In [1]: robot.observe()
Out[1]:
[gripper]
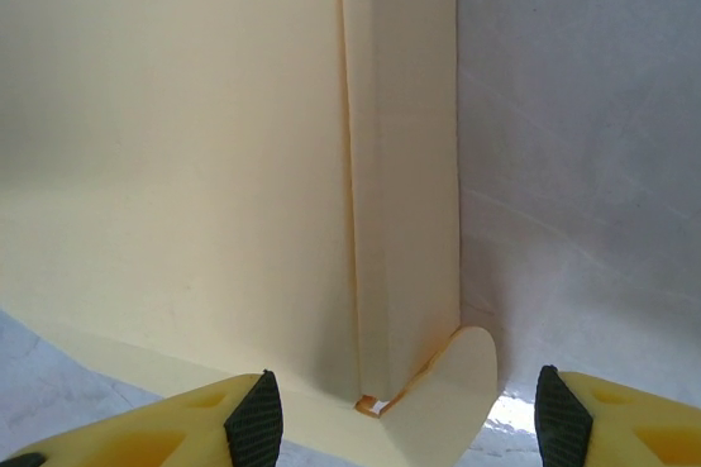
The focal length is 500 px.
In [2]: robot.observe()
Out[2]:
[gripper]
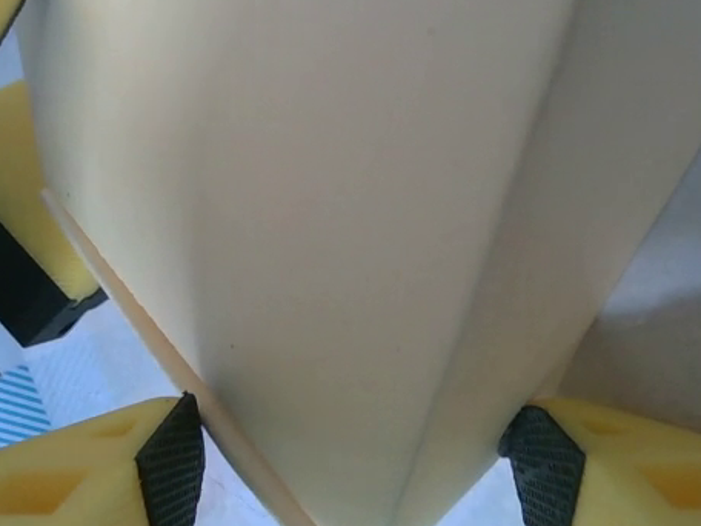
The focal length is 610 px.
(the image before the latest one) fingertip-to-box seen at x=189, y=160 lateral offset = Left by 0.05 m.
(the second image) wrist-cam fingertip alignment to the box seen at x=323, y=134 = Left by 0.00 m and up by 0.05 m.
